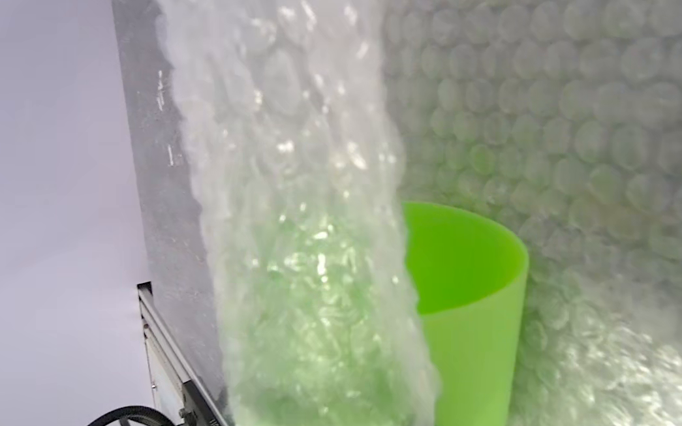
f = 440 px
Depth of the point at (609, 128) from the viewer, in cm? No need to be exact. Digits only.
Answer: 10
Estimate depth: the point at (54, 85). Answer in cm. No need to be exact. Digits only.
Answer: 58
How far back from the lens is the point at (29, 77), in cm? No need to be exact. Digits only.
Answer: 57
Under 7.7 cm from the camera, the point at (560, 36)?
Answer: no
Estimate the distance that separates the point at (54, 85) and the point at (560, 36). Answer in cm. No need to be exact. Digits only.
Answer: 62
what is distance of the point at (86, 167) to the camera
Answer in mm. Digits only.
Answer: 620
